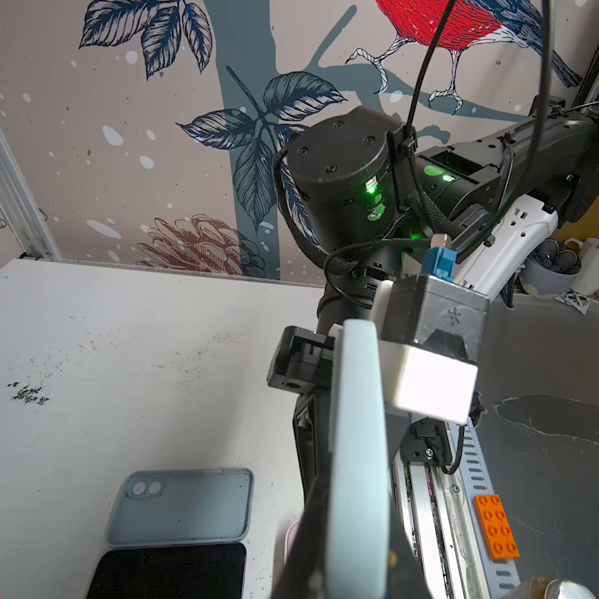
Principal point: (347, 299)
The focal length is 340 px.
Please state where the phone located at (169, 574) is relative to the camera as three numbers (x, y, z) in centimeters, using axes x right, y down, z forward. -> (-18.3, 26.9, 35.0)
